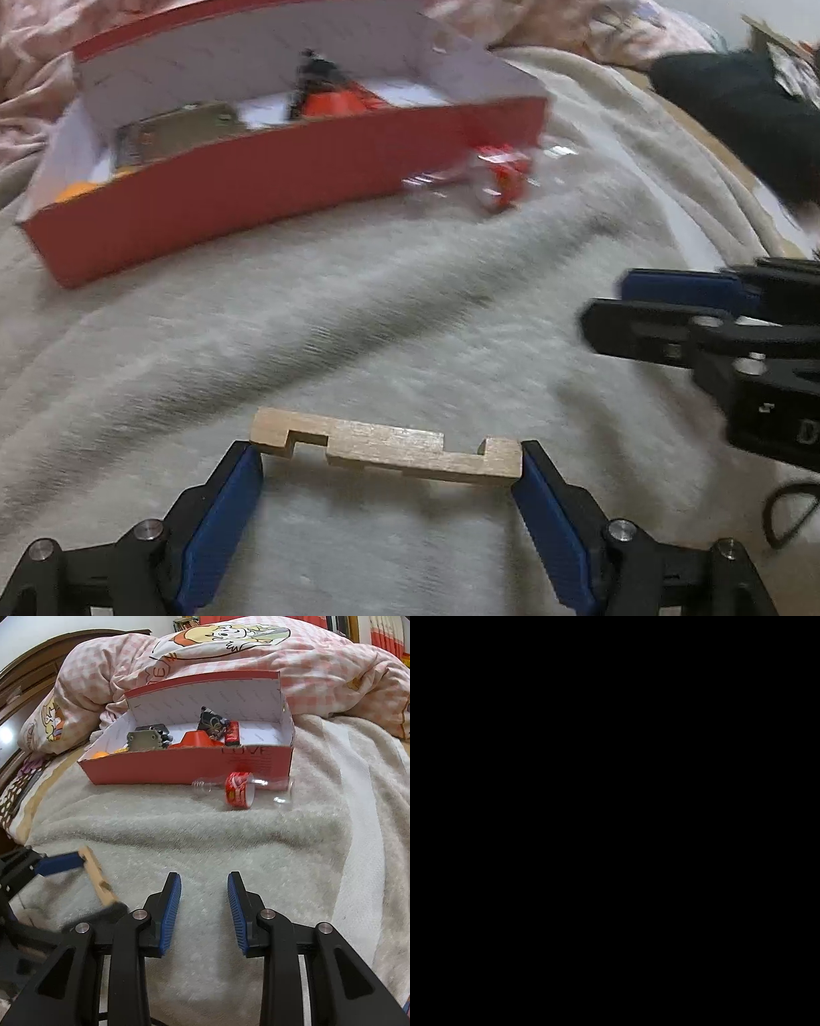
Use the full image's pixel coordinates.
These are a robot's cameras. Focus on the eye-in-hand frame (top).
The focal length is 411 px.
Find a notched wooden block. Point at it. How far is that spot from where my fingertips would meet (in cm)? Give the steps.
Where the fingertips would meet: at (382, 443), depth ~ 13.1 cm
Notched wooden block: at (385, 450), depth ~ 10.6 cm
Forward = object depth - fingertip depth = 10.6 - 13.1 = -2.5 cm
Right of the fingertips ~ 0.1 cm
Down from the fingertips ~ -0.5 cm
Total distance = sqrt(forward**2 + right**2 + down**2) = sqrt((-2.5)**2 + 0.1**2 + (-0.5)**2) = 2.6 cm
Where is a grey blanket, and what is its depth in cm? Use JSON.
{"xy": [308, 316], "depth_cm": 14.2}
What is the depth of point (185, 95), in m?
0.246
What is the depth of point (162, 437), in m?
0.126
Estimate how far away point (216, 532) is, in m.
0.078
